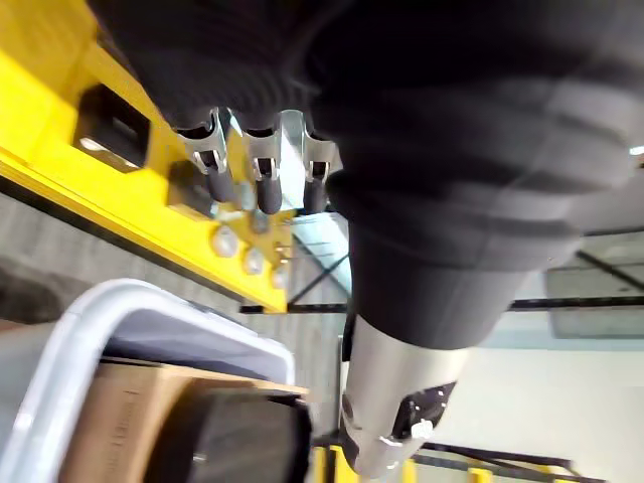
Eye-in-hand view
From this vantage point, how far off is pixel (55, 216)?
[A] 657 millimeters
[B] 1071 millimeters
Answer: [A]
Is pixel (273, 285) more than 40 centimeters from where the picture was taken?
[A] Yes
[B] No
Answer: [A]
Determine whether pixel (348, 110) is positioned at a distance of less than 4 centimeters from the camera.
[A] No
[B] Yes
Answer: [A]
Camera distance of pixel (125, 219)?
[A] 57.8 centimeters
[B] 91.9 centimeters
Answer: [A]
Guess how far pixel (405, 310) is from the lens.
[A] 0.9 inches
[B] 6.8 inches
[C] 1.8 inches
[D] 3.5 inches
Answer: [D]
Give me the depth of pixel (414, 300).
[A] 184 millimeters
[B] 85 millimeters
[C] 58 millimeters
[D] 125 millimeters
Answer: [B]
